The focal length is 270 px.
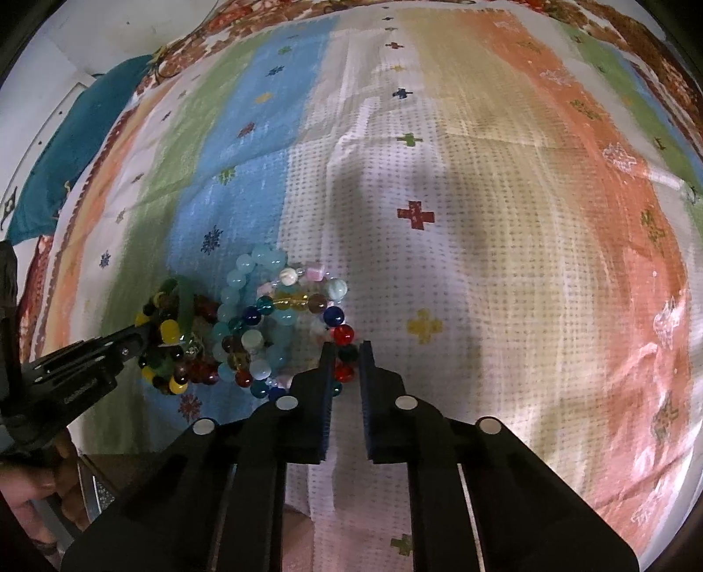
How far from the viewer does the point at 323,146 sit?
0.17 m

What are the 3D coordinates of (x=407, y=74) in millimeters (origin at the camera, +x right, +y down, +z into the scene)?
(50, -187, 179)

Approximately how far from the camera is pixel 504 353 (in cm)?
10.9

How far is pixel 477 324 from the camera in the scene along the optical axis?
115 mm

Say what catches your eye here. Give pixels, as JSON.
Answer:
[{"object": "teal cloth", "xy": [75, 145]}, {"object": "multicoloured glass bead bracelet", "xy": [334, 315]}]

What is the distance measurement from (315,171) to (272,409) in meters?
0.14

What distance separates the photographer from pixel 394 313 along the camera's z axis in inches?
4.96

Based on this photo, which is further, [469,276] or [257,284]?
[257,284]

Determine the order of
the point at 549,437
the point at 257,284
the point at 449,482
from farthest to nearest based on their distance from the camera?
1. the point at 257,284
2. the point at 549,437
3. the point at 449,482

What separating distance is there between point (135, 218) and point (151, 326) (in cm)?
18.1

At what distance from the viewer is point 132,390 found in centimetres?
15.3

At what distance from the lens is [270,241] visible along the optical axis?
15.7cm

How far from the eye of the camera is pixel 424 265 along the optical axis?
0.421 feet

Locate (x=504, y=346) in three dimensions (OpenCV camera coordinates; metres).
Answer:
(0.072, 0.027, 0.110)

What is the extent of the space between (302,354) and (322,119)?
0.17 metres

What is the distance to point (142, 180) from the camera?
0.785 feet

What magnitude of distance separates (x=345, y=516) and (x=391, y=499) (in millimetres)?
28

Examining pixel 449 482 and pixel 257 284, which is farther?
pixel 257 284
